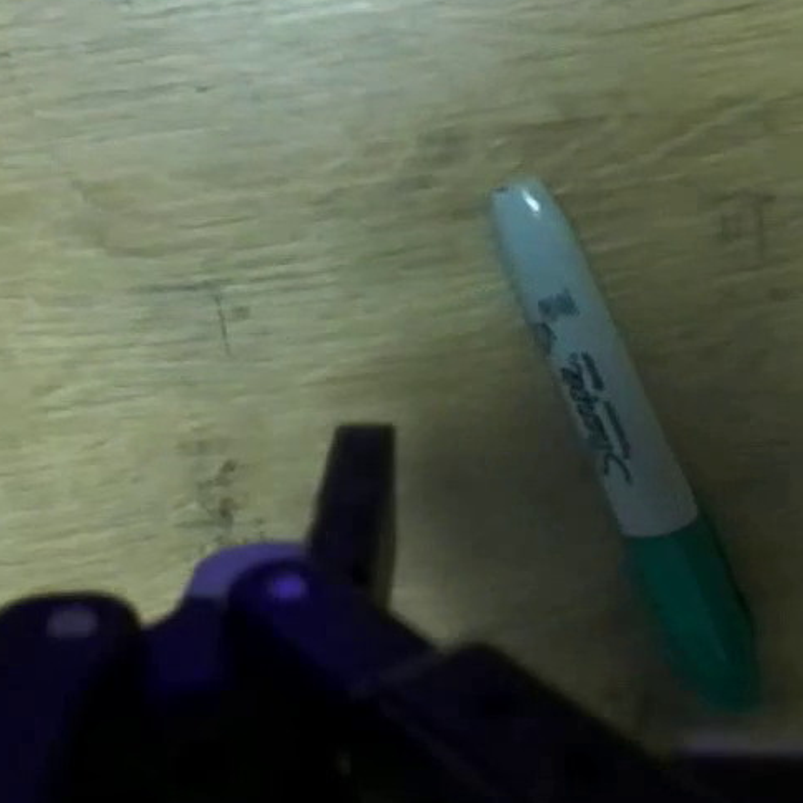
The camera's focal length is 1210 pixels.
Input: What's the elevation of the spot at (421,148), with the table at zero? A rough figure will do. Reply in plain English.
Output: The spot at (421,148) is 0 mm above the table.
